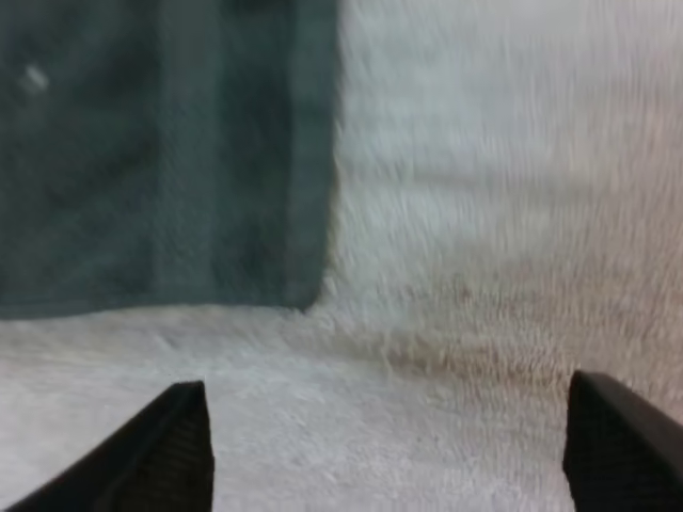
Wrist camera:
[request] Range to the point at (665, 237)? Report lengths in centimetres. Roughly is fine.
[reply] ~23 centimetres
[request] Range to the point at (365, 31)? Report lengths in centimetres. Roughly is fine.
[reply] ~25 centimetres
[request] Range to the point at (21, 395)? Report lengths in centimetres. Roughly is fine.
[reply] ~27 centimetres
[request] Range to the point at (261, 194)? Report lengths in centimetres. Roughly is fine.
[reply] ~26 centimetres
